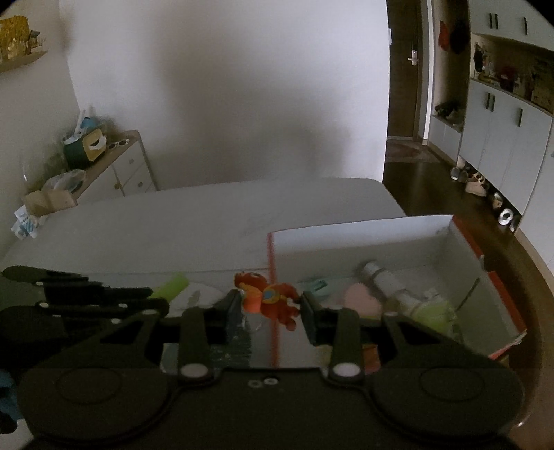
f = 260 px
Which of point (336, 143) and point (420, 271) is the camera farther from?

point (336, 143)

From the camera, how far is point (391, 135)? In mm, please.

2644 mm

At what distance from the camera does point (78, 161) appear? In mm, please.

870 mm

